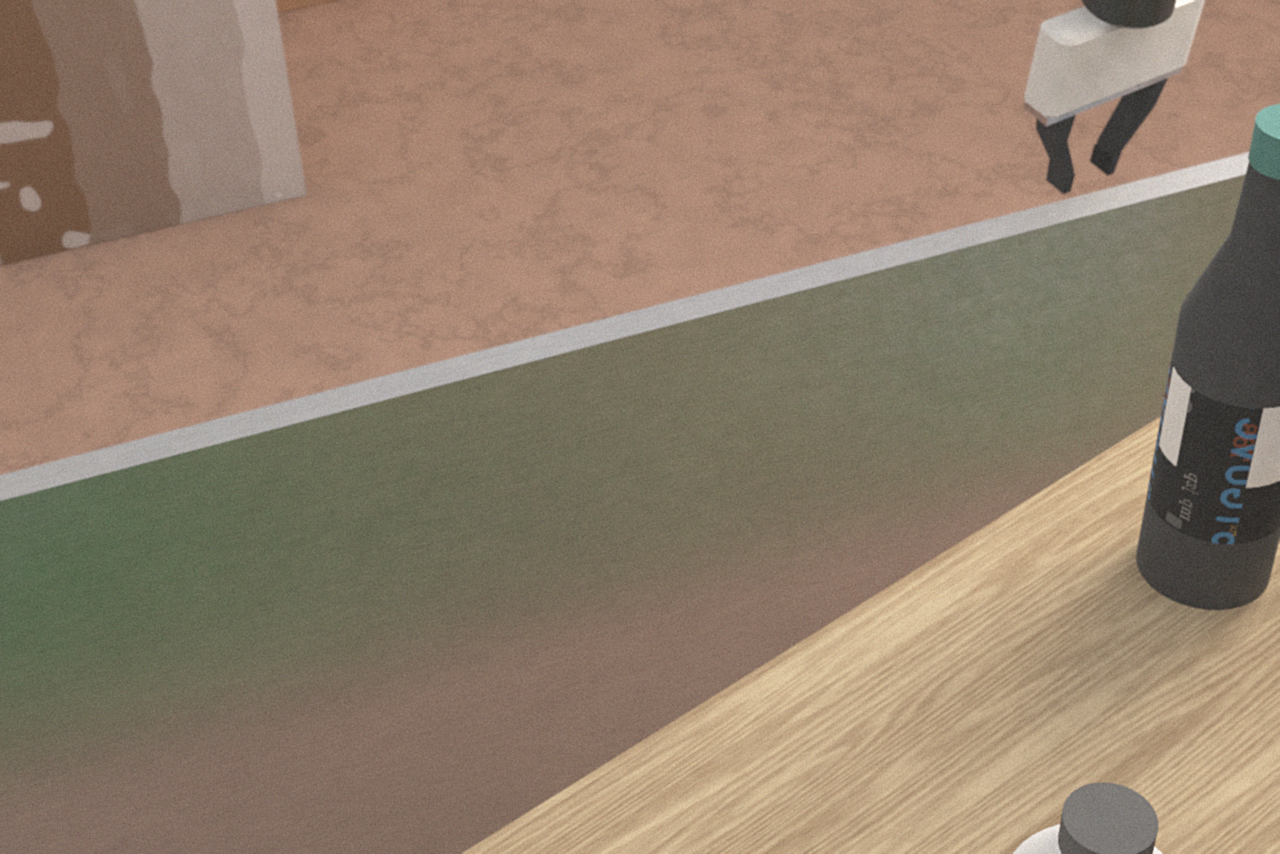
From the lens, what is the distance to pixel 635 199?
2985mm

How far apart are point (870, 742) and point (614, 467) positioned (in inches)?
12.55

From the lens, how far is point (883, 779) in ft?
2.590

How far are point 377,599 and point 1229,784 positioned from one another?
486mm

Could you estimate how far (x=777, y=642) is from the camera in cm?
122.6

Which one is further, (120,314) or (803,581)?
(120,314)

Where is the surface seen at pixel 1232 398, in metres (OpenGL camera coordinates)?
(0.243, 0.012, -0.788)

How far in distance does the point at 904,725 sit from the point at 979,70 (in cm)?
261.0

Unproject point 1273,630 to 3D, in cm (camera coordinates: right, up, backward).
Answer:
(28.0, -9.0, -84.9)

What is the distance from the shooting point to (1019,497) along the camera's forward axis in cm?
123.4

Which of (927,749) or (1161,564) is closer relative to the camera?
(927,749)

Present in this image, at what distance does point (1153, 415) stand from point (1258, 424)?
1.480 feet

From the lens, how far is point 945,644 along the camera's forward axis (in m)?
0.848

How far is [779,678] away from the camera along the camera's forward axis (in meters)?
0.835

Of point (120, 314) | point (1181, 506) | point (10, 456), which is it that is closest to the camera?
point (1181, 506)

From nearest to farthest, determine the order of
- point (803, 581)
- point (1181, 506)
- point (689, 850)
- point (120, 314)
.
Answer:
point (689, 850), point (1181, 506), point (803, 581), point (120, 314)

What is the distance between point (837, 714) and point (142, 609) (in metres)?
0.398

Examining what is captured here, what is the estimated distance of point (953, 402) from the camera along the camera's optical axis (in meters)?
1.159

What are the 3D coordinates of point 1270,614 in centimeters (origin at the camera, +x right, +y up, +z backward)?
(28.1, -8.4, -85.7)

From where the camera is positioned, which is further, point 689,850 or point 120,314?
point 120,314

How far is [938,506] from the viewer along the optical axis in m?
1.209

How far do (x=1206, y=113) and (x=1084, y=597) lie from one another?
2455mm

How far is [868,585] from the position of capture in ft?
4.028
